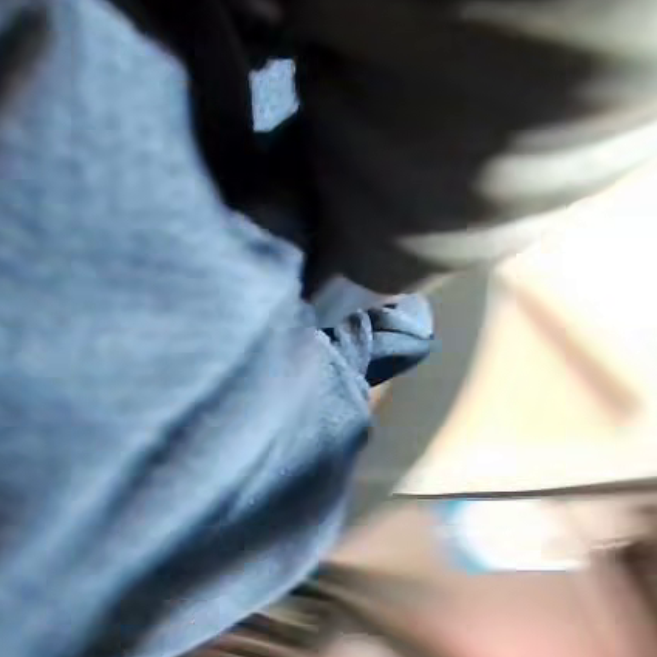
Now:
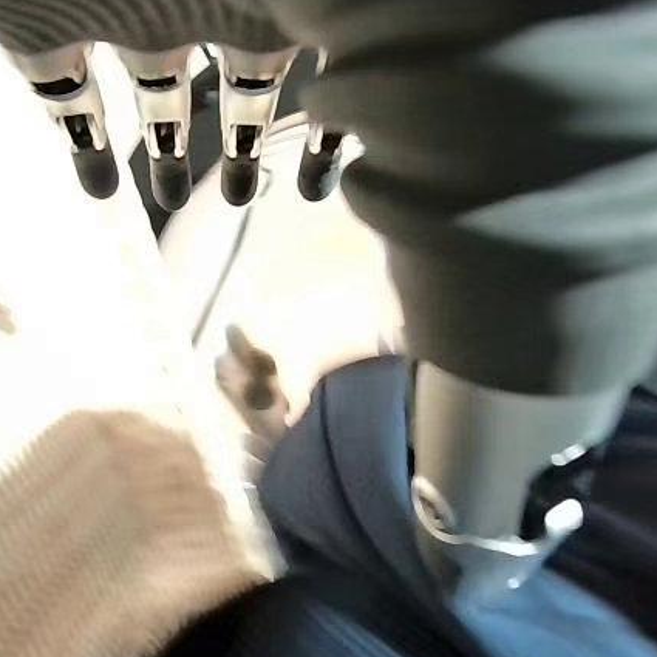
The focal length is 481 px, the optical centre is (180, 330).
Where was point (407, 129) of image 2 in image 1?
on the gripper
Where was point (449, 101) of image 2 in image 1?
on the gripper
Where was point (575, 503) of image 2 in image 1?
moved
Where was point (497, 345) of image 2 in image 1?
on the gripper
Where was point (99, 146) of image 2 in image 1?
moved
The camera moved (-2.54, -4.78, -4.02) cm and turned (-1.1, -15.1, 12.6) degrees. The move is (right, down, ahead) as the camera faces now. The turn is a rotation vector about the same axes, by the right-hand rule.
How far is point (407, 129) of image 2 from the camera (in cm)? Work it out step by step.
Same point in image 1: it moves with the camera, so can't triangulate
Depth ~ 5.4 cm
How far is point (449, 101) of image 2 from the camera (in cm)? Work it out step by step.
Same point in image 1: it moves with the camera, so can't triangulate
Depth ~ 4.9 cm
